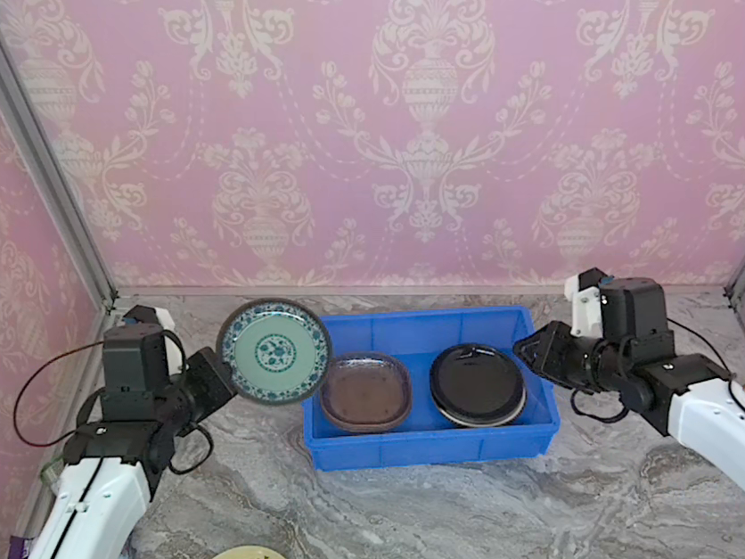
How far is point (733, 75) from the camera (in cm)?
94.6
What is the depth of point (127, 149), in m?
1.048
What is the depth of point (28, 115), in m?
0.974
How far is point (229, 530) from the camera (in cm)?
94.0
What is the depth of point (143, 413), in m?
0.636
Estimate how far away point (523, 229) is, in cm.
116.4
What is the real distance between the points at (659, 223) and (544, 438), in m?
0.474
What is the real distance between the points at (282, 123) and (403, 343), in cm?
39.4
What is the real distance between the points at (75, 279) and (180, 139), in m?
0.347
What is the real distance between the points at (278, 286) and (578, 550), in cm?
71.4
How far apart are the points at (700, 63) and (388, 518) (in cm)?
78.0
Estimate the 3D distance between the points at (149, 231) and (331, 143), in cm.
38.4
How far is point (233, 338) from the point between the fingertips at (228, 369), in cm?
4.6
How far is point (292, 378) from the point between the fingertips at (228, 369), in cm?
8.3
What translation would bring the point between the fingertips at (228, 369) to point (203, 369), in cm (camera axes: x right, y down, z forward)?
-0.2, -0.2, -10.8
